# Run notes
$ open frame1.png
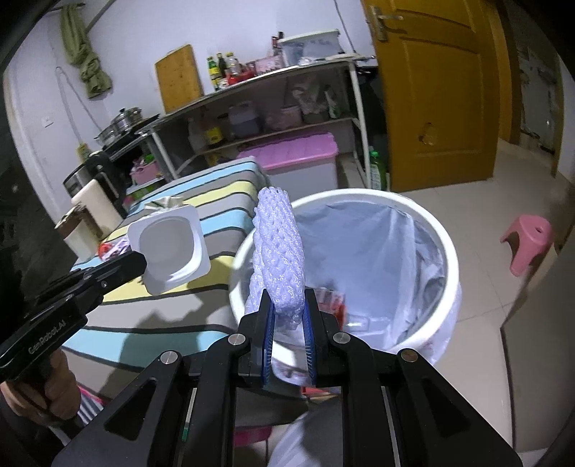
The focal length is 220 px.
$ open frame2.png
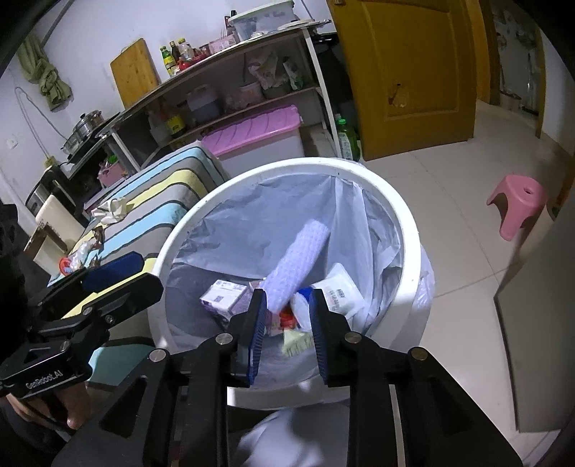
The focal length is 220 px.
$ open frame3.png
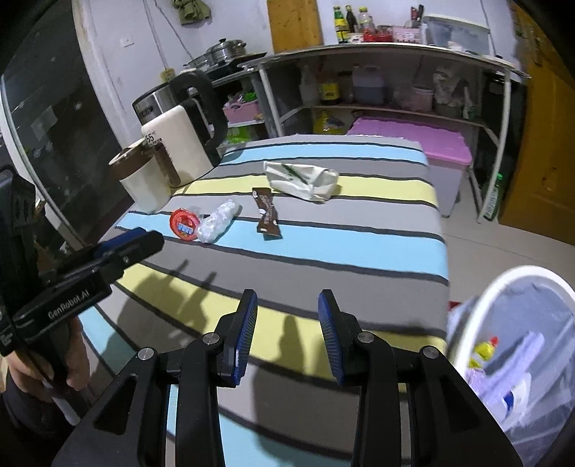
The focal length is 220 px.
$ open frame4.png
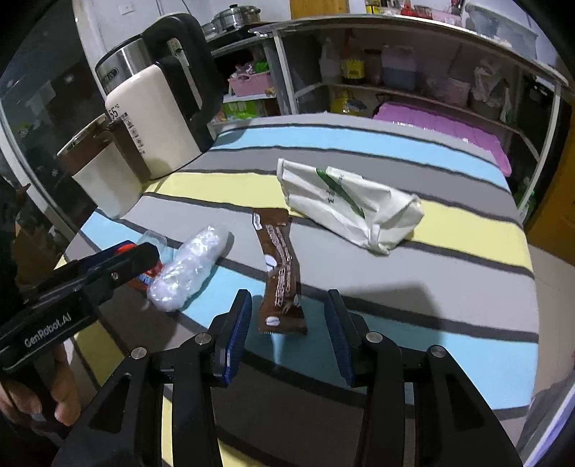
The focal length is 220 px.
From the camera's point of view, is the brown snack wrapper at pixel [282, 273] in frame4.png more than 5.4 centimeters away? Yes.
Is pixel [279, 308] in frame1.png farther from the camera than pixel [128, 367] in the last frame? Yes.
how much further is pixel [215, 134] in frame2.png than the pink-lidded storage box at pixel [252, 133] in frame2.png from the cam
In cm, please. 17.9 centimeters.
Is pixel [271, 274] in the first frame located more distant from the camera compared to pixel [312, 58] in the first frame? No.
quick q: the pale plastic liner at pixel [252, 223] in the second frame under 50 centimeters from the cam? Yes.
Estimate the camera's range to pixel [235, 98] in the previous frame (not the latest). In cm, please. 95.5 centimeters.
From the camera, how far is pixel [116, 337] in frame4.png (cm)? 13.2 centimeters.
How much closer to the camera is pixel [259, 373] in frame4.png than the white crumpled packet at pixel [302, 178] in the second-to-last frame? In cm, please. 15.6 centimeters.
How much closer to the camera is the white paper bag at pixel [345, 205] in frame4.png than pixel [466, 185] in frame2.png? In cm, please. 61.8 centimeters.
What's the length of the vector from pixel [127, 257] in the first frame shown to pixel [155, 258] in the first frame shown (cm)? 2.5 centimeters.
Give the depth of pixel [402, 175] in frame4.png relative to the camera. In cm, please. 17.6 centimeters.
